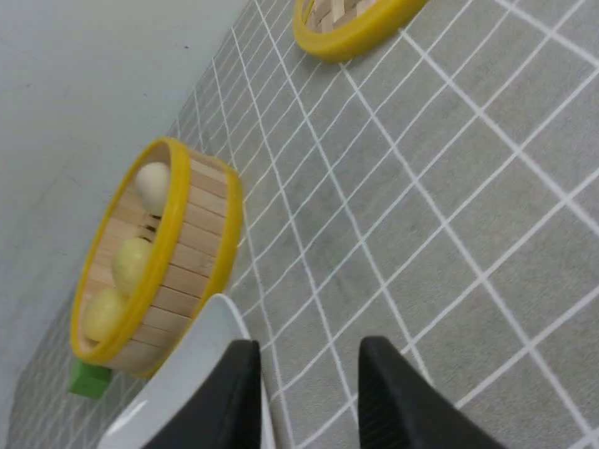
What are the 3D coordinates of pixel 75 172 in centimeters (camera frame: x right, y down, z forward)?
(-33.0, -7.7, 82.8)

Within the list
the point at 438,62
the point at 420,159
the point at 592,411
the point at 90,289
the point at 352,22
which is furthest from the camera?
the point at 90,289

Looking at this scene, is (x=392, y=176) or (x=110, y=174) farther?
(x=110, y=174)

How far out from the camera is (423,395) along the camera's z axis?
90mm

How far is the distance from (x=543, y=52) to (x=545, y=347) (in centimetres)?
14.2

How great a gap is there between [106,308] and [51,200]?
14.75 inches

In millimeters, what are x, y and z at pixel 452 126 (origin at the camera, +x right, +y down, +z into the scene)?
(82, -52, 306)

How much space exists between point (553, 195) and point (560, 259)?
0.097ft

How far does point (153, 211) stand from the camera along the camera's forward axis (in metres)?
0.550

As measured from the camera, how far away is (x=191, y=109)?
746mm

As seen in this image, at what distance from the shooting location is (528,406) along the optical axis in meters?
0.212

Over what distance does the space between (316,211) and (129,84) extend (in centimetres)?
48.0

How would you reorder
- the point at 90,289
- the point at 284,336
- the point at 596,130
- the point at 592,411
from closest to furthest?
the point at 592,411, the point at 596,130, the point at 284,336, the point at 90,289

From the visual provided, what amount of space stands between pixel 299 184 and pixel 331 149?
38 mm

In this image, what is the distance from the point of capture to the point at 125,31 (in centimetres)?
72.0

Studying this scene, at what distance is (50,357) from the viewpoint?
884mm

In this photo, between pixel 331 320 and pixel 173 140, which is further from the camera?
pixel 173 140

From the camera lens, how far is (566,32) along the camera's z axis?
26.7 cm

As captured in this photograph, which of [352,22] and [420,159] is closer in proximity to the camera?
[420,159]

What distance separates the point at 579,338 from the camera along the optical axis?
205mm

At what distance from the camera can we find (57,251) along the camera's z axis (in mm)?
908

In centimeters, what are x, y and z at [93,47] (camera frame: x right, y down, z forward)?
(-26.3, -22.7, 72.5)

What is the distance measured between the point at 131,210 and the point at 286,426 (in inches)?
14.63
